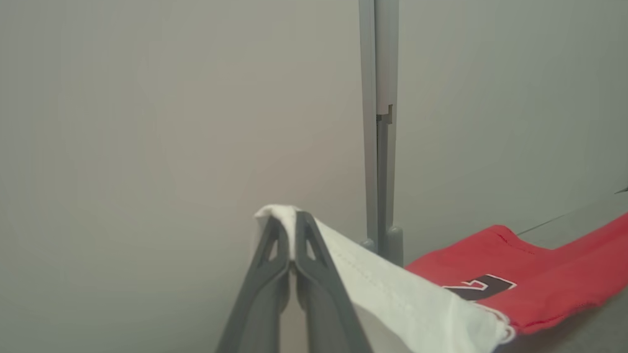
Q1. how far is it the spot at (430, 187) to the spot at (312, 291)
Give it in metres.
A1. about 0.629 m

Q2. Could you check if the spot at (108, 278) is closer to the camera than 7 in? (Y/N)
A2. N

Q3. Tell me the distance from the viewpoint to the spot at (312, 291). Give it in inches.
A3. about 2.9 in

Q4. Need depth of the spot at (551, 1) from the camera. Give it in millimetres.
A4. about 604 mm

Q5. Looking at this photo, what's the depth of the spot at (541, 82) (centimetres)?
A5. about 66.9 cm

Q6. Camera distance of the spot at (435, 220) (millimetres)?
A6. about 695 mm

